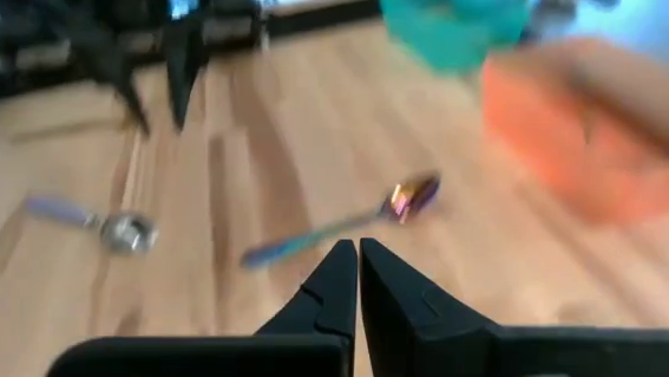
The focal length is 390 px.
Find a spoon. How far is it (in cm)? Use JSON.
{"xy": [411, 195], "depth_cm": 33.1}
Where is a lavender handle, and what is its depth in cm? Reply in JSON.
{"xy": [54, 208], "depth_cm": 37.4}
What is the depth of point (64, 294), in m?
0.306
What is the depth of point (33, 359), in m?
0.269
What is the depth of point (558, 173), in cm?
30.9
